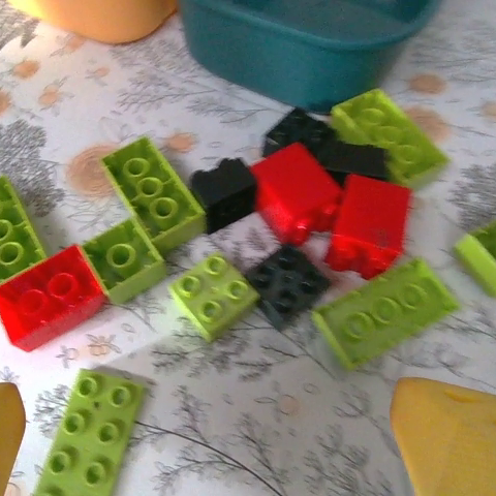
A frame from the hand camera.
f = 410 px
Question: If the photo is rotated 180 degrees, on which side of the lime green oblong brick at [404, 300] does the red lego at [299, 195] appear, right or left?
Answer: Right

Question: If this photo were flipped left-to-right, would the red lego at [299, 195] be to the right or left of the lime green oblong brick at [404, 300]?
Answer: Right

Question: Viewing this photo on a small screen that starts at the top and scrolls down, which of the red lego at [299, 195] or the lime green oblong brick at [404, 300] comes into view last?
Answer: The lime green oblong brick

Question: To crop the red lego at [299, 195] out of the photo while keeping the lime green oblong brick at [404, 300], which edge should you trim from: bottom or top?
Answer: Top

